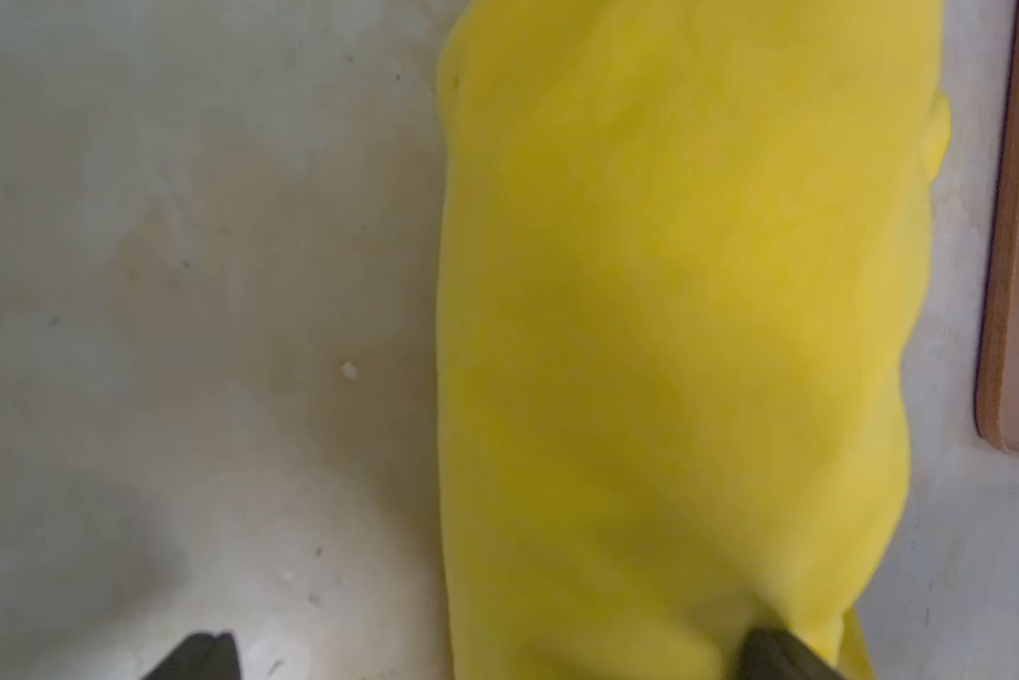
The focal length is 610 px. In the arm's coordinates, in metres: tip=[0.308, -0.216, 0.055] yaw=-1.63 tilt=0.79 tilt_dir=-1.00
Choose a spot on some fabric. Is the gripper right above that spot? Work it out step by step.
Fabric: pixel (692, 258)
Spot straight below the gripper: (341, 542)
Error right in the image ≈ 0.014 m
Error up in the image ≈ 0.054 m
Image right, in the arm's axes = (cos(yaw), sin(yaw)) = (cos(-1.63), sin(-1.63)) = (-0.059, -0.998)
Image up, in the arm's axes = (-sin(yaw), cos(yaw)) = (0.998, -0.059)
Move = error right × image right + error up × image up = 0.014 × (-0.059, -0.998) + 0.054 × (0.998, -0.059) = (0.053, -0.017) m
New position = tip + move = (0.308, -0.216) + (0.053, -0.017) = (0.361, -0.233) m
Distance to move = √(0.053² + (-0.017)²) = 0.056 m
Lined up (within 0.02 m)? 0.056 ≥ 0.02, so no
